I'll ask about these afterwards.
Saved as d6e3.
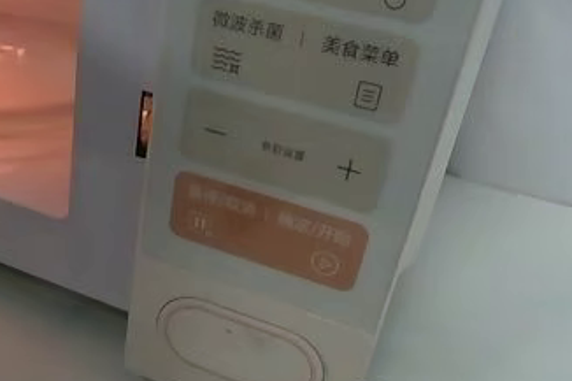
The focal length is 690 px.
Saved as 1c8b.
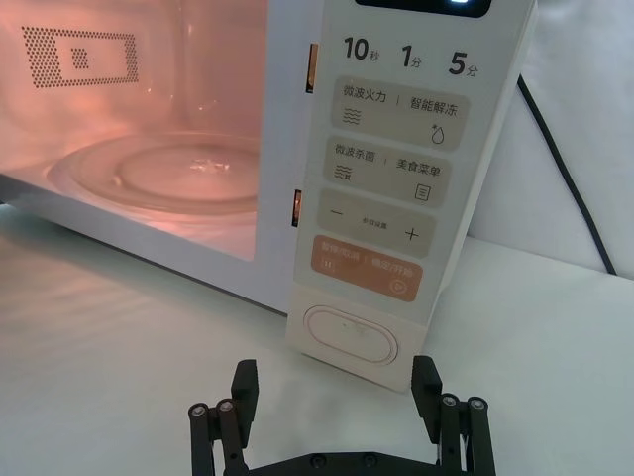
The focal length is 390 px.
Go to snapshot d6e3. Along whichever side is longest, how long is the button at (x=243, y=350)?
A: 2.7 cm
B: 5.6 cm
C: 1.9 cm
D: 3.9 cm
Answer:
B
